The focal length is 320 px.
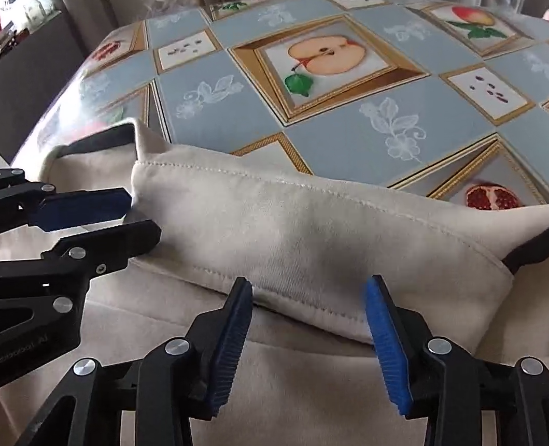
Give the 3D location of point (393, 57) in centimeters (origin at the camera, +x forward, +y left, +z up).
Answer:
(23.5, -10.0, 14.3)

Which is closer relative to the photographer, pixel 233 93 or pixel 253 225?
pixel 253 225

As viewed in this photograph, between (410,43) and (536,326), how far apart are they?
26.1 centimetres

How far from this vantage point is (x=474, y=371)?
6.1cm

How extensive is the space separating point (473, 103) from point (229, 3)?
1.048 ft

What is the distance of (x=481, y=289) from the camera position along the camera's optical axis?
11.1 centimetres

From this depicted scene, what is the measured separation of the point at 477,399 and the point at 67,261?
0.441ft

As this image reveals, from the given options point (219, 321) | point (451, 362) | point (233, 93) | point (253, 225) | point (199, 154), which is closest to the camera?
point (451, 362)

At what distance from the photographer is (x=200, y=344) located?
84 mm

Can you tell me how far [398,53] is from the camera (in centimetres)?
23.9

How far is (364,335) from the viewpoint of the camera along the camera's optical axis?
120mm

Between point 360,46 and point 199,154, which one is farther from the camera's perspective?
point 360,46

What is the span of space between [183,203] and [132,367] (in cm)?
9.0

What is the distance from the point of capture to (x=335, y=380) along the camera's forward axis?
109 mm

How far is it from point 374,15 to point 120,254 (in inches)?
12.96

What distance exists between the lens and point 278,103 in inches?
8.62

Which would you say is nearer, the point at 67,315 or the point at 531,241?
the point at 67,315

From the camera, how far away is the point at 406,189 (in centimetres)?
16.9

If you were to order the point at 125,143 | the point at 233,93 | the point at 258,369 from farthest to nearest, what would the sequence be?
the point at 233,93 > the point at 125,143 > the point at 258,369

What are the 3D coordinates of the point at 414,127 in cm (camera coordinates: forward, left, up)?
(19.2, -9.3, 6.4)

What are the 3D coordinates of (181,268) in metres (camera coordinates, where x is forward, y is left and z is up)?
(0.147, 0.045, -0.022)

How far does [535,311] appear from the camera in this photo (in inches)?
4.42

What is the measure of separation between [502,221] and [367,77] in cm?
16.2
